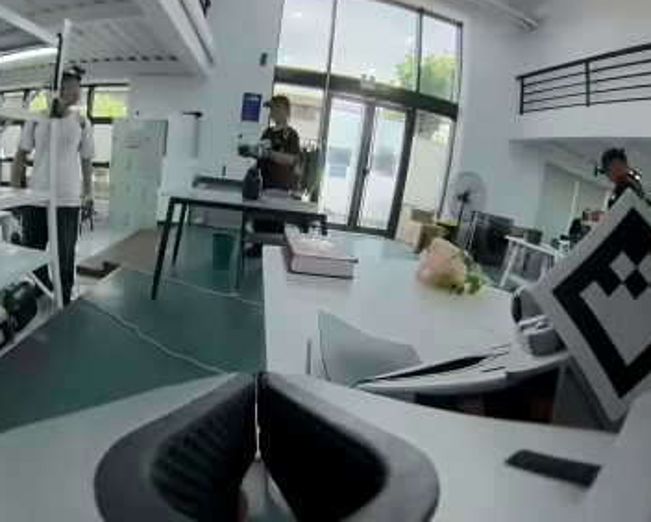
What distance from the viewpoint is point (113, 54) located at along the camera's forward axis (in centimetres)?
276.5

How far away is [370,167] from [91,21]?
4.578 meters

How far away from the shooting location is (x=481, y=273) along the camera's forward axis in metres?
0.742

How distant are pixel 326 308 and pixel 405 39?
5725 mm

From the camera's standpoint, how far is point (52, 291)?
50.13 inches

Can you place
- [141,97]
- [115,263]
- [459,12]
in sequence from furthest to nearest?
[459,12]
[141,97]
[115,263]

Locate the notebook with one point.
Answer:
(378, 350)

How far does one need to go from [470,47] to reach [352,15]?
2258 mm

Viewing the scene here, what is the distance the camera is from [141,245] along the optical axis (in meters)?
2.844

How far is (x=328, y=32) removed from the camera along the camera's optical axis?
3.946 m

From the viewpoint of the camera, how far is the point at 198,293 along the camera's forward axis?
77.95 inches

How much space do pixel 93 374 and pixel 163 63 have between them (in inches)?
176.14

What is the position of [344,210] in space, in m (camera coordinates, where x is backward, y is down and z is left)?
(-5.023, -0.901, -0.360)

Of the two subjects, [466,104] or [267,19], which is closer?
[267,19]

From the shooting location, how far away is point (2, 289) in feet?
3.211

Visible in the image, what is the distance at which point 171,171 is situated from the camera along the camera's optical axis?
3584 mm

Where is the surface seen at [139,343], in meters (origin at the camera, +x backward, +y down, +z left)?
(-1.293, 0.482, 0.988)

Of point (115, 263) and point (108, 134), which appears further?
point (108, 134)
